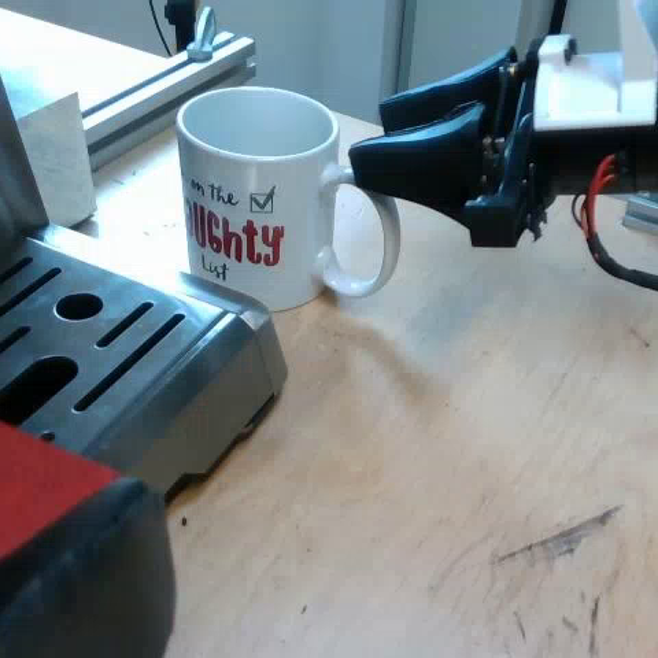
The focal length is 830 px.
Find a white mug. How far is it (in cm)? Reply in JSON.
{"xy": [259, 192], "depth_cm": 40.4}
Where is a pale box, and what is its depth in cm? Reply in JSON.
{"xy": [52, 154], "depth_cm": 45.4}
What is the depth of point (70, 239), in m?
0.40
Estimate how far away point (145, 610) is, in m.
0.11
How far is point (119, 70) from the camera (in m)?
0.67
